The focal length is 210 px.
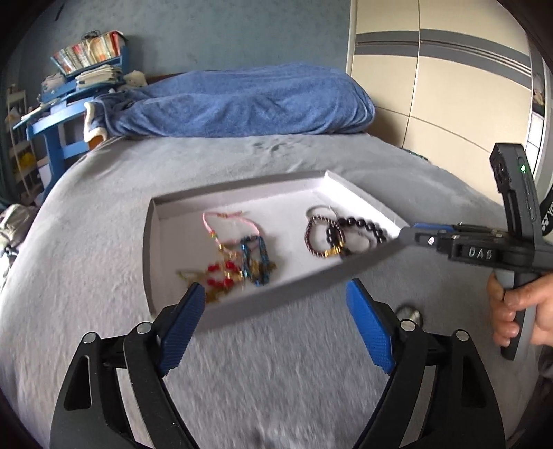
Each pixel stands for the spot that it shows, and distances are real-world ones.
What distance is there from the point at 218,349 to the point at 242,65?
70.62 inches

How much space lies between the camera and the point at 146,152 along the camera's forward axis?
0.56 m

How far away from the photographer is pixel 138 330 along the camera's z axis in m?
0.06

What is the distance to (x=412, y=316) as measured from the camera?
16.3cm

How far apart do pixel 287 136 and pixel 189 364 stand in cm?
82.3

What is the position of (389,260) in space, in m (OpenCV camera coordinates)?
(0.137, 0.040, 0.232)

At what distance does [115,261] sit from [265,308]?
7.38 inches

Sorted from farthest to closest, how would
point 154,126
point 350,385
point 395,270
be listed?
point 154,126 > point 395,270 > point 350,385

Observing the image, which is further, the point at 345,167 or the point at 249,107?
the point at 249,107

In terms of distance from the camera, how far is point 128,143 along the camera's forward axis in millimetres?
633

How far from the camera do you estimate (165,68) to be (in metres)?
1.08

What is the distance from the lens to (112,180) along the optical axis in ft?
1.23

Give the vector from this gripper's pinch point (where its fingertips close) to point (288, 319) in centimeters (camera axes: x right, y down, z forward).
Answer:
(1.0, 4.2, 3.8)

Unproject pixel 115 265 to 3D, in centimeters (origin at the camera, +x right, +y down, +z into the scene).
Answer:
(-18.7, 4.3, 19.3)

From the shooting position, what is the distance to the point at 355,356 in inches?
5.46

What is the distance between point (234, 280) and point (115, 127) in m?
0.87

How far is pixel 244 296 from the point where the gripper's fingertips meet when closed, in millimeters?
28

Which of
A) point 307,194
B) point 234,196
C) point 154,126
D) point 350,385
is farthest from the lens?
point 154,126

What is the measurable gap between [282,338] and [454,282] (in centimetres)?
23.3

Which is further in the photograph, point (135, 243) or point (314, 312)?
point (135, 243)

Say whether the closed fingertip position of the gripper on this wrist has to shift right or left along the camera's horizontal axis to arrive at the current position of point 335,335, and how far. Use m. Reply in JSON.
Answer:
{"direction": "right", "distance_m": 0.049}

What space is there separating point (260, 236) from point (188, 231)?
92 millimetres

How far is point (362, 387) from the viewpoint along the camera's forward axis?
0.12 metres

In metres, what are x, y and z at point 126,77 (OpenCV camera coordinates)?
(-1.021, -1.029, 0.894)

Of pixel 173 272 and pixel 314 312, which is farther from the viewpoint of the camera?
pixel 173 272

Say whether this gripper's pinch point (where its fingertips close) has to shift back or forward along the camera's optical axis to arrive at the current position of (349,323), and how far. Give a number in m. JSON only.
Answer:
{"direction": "forward", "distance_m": 0.035}

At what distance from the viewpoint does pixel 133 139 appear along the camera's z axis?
2.209 ft
